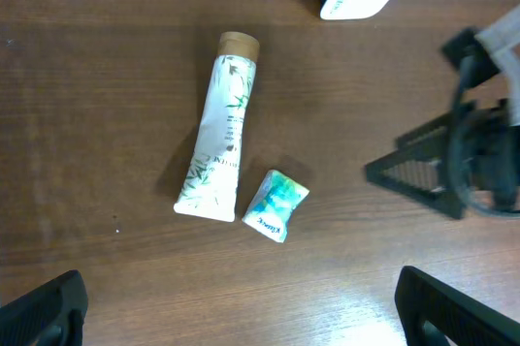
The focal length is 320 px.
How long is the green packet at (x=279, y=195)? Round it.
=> roughly 7 cm
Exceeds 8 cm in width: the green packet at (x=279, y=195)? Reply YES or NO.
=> NO
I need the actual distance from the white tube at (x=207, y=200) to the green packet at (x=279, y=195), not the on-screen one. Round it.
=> roughly 8 cm
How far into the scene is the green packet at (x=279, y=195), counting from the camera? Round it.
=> roughly 36 cm
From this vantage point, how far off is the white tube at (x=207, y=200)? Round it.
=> roughly 35 cm
